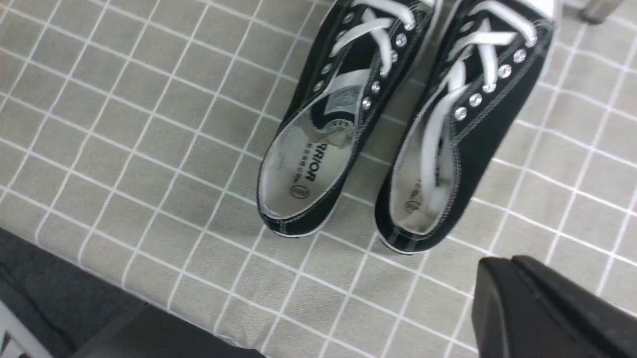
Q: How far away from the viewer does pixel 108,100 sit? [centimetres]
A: About 44.1 cm
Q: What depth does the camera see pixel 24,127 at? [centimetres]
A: About 44.3 cm
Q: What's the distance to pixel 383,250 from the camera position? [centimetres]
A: About 39.9 cm
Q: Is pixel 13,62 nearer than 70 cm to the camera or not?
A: Yes
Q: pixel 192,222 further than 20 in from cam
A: No
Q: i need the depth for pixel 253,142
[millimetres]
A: About 423 mm
